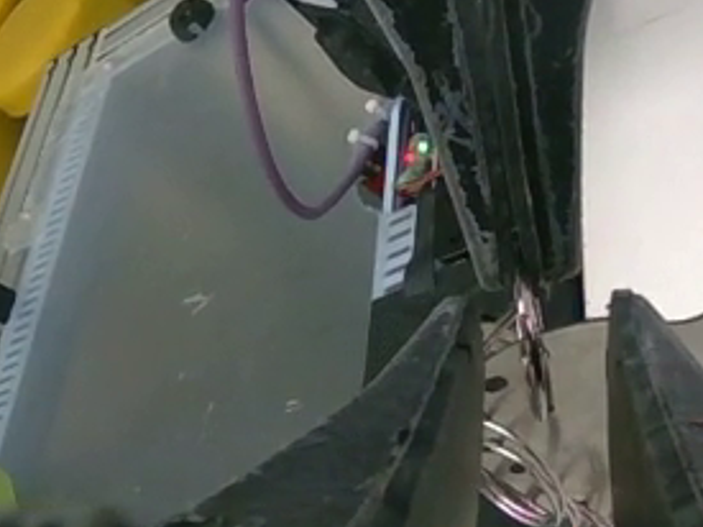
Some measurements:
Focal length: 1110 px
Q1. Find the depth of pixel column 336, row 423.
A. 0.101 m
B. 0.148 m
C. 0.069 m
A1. A

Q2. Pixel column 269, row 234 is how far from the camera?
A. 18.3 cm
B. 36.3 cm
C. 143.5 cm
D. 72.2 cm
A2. D

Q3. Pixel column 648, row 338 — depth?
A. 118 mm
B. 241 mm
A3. A

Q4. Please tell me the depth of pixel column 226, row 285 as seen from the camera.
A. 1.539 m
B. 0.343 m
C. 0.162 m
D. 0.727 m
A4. D

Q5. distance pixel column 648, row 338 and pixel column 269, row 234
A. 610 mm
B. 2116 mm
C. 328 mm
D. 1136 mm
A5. A

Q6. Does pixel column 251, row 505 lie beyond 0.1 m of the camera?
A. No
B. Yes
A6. A

